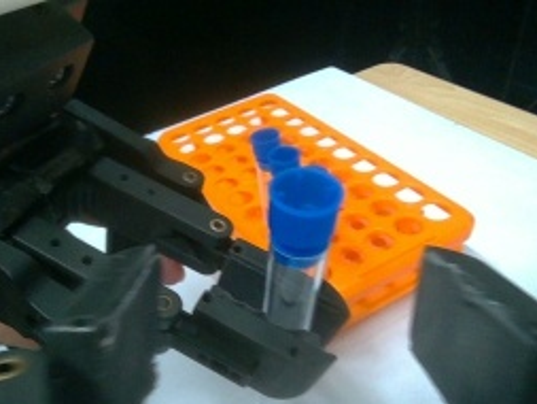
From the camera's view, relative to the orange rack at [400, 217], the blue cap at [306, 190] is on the left.
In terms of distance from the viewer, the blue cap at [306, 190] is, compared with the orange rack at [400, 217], closer.
